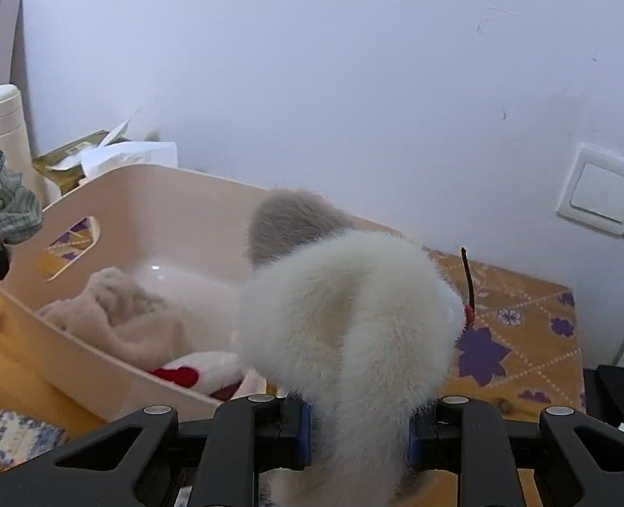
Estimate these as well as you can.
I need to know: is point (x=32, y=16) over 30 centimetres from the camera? yep
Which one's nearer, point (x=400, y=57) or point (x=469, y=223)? point (x=400, y=57)
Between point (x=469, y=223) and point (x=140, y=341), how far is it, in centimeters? 36.9 centimetres
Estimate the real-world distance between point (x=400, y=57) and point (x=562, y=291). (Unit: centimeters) 32.1 centimetres
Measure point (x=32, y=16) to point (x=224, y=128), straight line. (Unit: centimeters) 37.9 centimetres
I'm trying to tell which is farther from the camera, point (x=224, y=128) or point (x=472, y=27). point (x=224, y=128)
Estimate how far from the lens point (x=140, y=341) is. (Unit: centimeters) 33.8 centimetres
